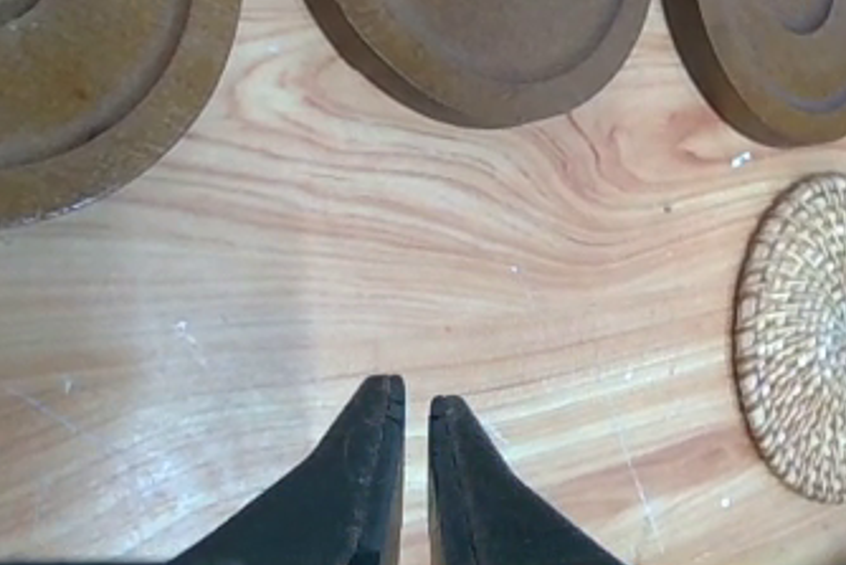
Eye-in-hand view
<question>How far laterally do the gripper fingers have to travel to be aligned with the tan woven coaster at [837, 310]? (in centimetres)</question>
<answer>13.6 cm to the right</answer>
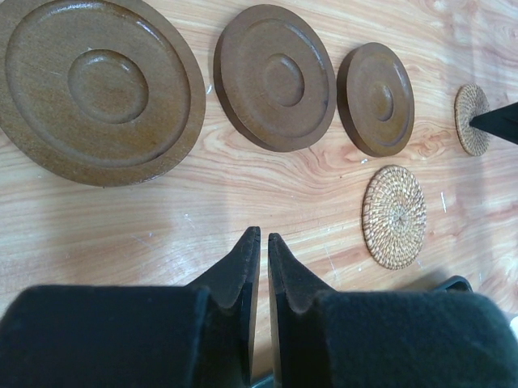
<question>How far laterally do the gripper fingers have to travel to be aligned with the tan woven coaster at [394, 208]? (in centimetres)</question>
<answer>13.3 cm to the right</answer>
